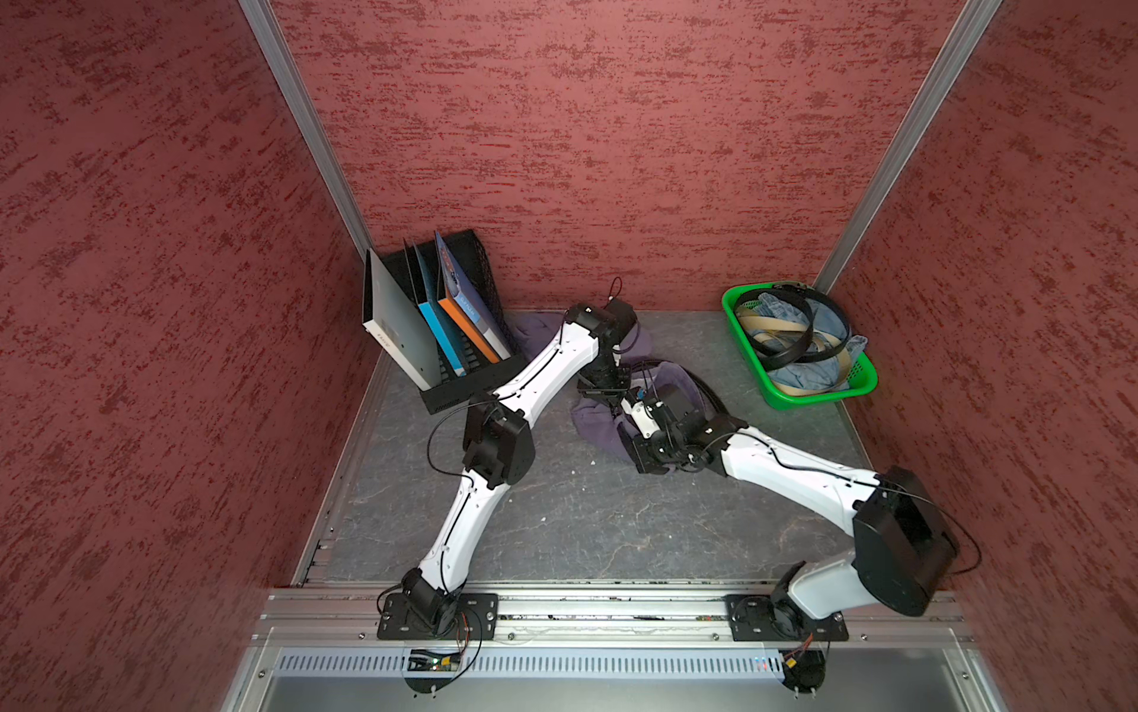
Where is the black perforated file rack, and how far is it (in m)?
(463, 331), 0.914 m
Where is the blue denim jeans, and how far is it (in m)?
(817, 330), 1.033 m
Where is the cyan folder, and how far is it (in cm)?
(427, 297), 83.1 cm
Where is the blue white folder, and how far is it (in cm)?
(475, 296), 112.7 cm
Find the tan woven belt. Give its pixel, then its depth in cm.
(750, 317), 114.3 cm
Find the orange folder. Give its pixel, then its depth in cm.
(460, 323), 89.4 cm
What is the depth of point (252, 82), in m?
0.73
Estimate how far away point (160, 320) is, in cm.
56.9
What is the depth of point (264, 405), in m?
0.76
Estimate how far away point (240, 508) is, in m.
0.70
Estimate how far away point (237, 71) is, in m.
0.70
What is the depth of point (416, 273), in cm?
87.2
